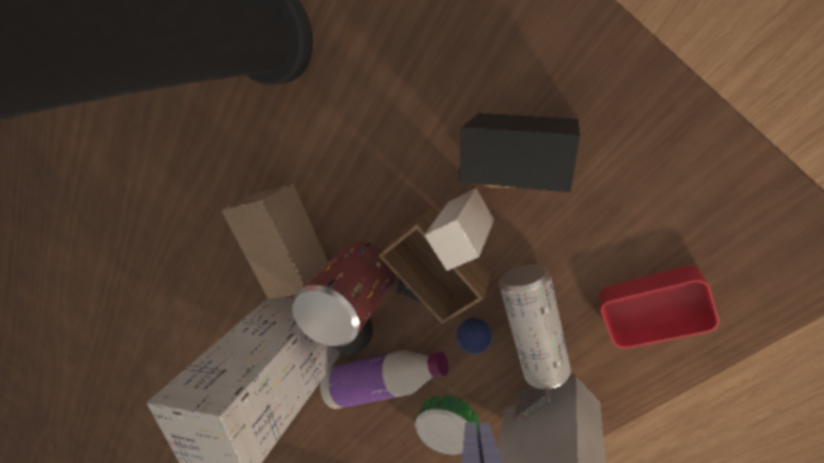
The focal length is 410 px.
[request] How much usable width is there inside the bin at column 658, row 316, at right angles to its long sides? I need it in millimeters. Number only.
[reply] 57
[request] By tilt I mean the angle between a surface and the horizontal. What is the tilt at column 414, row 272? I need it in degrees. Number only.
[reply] 90
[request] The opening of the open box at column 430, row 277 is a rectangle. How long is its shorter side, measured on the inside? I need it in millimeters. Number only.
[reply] 53
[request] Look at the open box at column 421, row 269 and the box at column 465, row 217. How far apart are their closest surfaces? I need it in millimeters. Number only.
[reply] 11
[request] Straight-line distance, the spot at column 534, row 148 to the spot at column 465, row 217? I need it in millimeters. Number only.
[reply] 86
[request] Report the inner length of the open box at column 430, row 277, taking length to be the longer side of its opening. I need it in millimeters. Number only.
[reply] 95
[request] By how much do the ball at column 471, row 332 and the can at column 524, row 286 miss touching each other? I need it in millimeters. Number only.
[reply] 27
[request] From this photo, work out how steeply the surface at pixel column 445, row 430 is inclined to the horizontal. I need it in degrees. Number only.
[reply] 0
